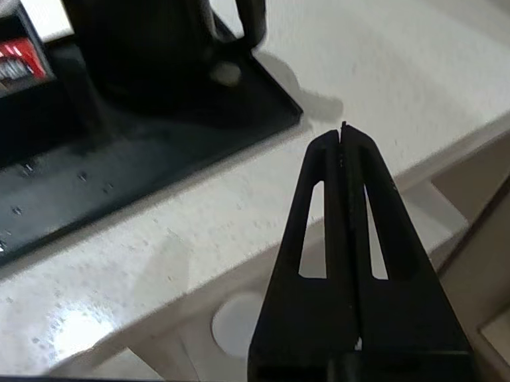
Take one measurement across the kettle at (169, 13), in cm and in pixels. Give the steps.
Physical span ≈ 16.7 cm
Edges: (66, 13), (265, 13)
Span in the image = 265 - 66 = 199 px
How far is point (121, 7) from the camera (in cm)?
33.6
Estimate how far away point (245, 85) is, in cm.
44.8
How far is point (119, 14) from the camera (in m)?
0.342
